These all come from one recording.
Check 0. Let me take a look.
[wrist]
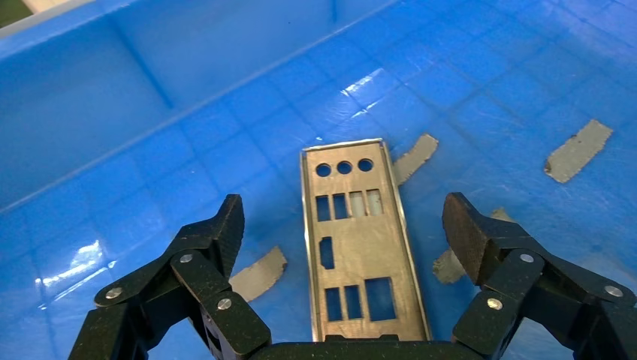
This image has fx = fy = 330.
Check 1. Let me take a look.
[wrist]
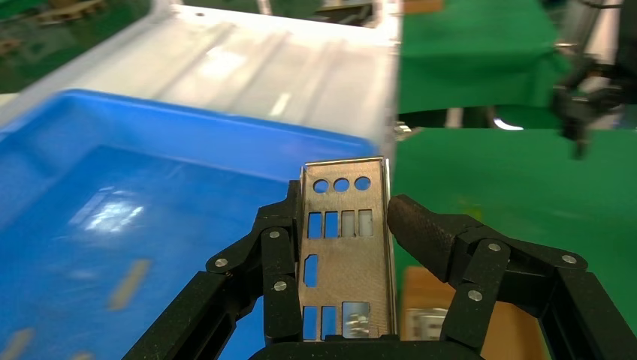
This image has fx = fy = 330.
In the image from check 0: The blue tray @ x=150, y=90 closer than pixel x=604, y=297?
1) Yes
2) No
2
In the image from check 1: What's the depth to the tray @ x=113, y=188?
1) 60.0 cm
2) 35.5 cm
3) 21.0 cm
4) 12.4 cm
2
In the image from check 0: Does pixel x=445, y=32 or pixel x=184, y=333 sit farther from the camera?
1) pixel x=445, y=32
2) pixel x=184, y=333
1
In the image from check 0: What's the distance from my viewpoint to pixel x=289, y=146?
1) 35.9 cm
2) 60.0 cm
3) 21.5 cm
3
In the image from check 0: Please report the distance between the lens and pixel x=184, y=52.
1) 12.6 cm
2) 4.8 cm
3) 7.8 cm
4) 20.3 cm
4
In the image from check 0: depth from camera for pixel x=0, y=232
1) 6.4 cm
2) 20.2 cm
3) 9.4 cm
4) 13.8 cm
2
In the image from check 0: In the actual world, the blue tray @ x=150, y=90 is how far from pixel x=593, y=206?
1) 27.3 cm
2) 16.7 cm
1
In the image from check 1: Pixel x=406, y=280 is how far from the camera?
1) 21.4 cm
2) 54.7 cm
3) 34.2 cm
2
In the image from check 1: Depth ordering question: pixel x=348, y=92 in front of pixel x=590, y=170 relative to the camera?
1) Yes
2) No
1
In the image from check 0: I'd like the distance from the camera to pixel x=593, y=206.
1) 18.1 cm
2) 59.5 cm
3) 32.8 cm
1
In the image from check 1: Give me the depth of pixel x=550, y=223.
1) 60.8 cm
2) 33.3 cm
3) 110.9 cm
1
